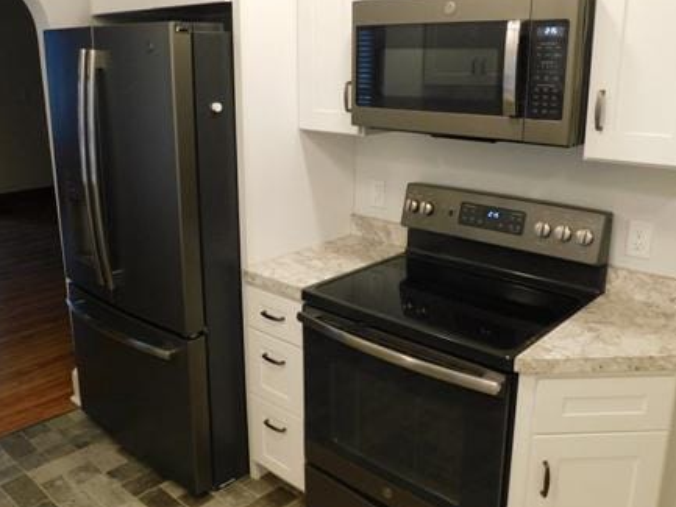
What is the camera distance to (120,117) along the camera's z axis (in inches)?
87.0

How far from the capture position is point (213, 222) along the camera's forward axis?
2.24 m

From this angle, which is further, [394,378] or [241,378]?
[241,378]

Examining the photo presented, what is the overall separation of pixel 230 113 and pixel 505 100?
94 centimetres

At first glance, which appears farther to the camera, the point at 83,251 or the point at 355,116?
the point at 83,251

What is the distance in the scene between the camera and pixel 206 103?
2.12 metres

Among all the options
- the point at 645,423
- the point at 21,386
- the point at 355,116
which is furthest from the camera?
the point at 21,386

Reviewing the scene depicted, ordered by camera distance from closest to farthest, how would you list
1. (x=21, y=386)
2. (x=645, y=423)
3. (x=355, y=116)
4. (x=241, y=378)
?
1. (x=645, y=423)
2. (x=355, y=116)
3. (x=241, y=378)
4. (x=21, y=386)

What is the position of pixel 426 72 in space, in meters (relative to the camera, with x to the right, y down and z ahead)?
(0.26, -0.53, 1.91)

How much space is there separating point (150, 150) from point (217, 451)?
115 cm

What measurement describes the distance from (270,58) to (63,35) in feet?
2.61

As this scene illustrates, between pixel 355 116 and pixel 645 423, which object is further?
pixel 355 116

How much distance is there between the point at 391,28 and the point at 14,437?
2384mm

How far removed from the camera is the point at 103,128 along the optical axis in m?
2.28

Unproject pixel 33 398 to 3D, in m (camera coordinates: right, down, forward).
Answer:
(-1.52, 0.72, 3.23)

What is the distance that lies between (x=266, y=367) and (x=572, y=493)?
1099 mm

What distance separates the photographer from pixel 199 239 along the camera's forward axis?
221cm

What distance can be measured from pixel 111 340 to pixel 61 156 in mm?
763

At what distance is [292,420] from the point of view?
236 cm

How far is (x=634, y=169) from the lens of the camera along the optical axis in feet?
6.52

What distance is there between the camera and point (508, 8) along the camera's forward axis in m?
1.69

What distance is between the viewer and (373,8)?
1950mm

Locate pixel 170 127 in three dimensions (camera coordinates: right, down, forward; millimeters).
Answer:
(-536, -406, 2067)
